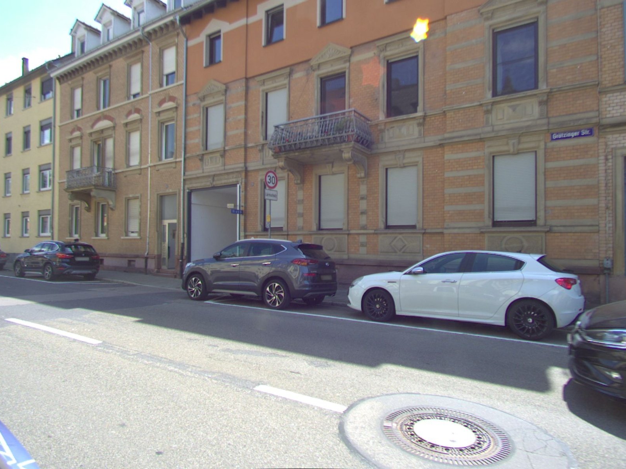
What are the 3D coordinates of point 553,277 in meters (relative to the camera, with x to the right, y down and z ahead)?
(3.79, 0.66, 6.24)

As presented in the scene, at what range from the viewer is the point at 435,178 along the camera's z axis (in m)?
11.0

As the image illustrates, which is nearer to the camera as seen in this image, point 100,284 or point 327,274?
point 327,274

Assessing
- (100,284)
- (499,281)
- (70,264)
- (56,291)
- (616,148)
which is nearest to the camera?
(499,281)

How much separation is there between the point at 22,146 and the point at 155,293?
21.7 meters

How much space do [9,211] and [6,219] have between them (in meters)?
1.05

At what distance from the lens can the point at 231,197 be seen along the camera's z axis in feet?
60.6

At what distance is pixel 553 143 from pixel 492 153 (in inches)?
51.9

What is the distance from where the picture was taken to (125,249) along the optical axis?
62.2 ft

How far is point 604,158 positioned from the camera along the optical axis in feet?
29.3

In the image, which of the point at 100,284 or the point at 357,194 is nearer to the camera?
the point at 357,194

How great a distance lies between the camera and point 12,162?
26380mm

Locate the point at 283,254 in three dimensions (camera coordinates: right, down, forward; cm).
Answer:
(-70, 46, 912)

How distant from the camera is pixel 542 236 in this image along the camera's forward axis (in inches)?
373

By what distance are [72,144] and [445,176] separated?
68.5 ft

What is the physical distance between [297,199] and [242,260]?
4.62m

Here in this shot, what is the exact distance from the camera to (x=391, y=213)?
11.8 m

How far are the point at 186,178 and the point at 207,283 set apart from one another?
754 centimetres

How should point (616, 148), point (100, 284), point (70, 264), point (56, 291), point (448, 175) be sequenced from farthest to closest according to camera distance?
point (70, 264) > point (100, 284) > point (56, 291) > point (448, 175) > point (616, 148)

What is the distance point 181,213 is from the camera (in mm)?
16578

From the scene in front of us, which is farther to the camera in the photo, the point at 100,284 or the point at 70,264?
the point at 70,264

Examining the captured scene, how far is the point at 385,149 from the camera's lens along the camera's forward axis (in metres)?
11.7

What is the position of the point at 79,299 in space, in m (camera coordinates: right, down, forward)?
(-5.79, 1.58, 9.56)
